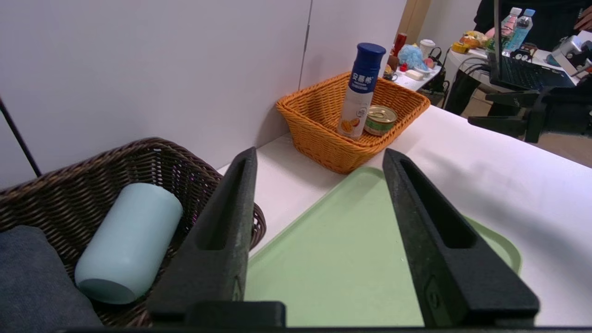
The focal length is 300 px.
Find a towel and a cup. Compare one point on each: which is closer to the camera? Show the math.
Towel: at (32, 282), depth ≈ 24.0 cm
Cup: at (130, 241), depth ≈ 28.0 cm
Depths: 24.0 < 28.0
Closer to the camera: towel
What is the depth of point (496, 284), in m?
0.07
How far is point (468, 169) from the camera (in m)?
0.56
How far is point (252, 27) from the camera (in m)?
0.39
